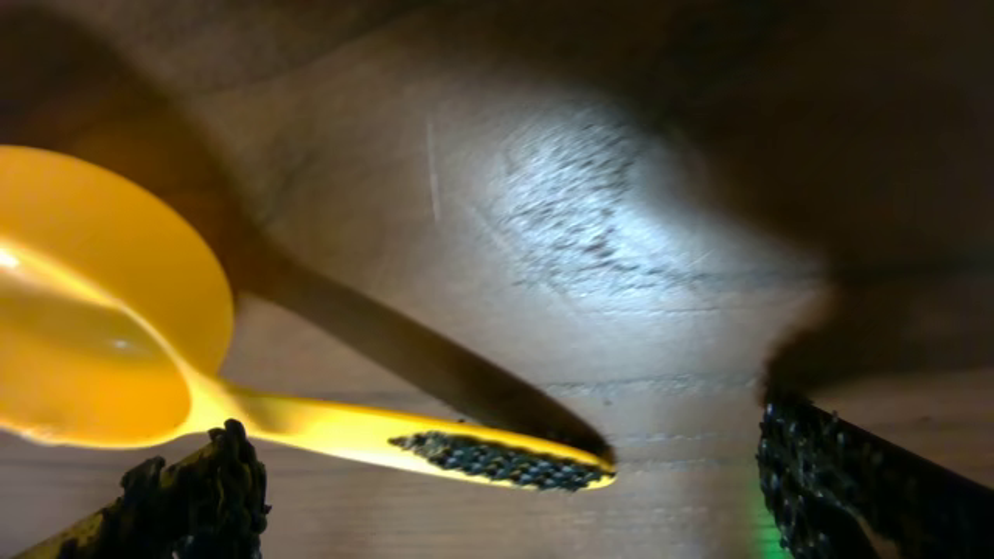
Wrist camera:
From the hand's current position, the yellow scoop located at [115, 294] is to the left.
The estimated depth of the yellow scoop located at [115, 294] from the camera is 8 cm.
